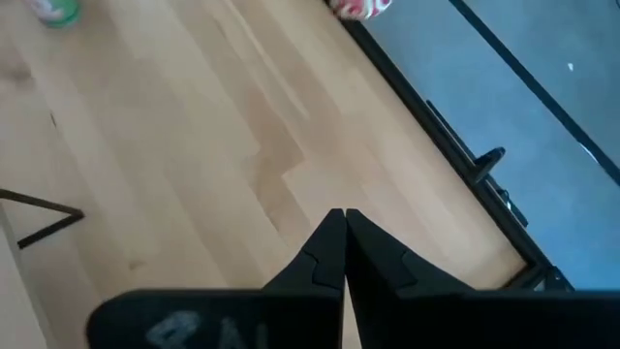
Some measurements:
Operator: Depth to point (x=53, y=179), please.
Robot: Maybe 43.5 cm.
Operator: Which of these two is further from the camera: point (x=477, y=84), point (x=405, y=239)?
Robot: Point (x=477, y=84) is farther.
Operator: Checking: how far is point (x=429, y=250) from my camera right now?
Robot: It's about 46.2 cm away.
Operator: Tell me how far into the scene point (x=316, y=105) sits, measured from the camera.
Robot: Close to 51.1 cm.
